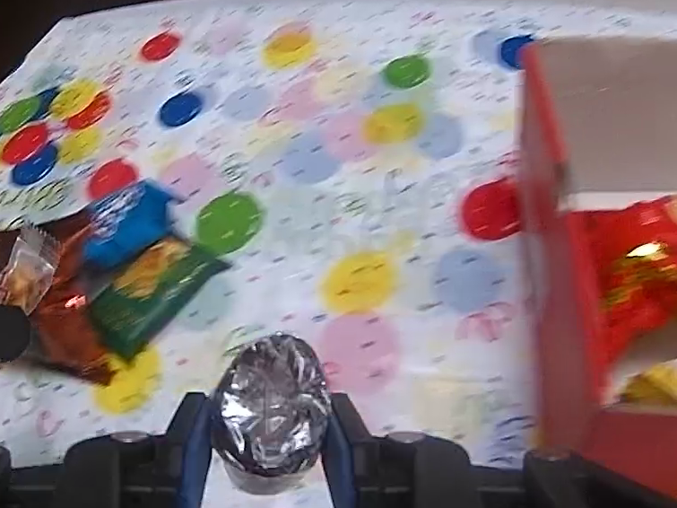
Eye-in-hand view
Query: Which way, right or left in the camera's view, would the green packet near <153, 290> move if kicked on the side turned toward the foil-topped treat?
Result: left
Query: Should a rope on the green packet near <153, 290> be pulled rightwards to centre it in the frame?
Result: yes
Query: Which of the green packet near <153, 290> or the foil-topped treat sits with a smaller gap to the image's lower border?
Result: the foil-topped treat
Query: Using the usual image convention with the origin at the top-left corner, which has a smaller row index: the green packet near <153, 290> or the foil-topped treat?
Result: the green packet
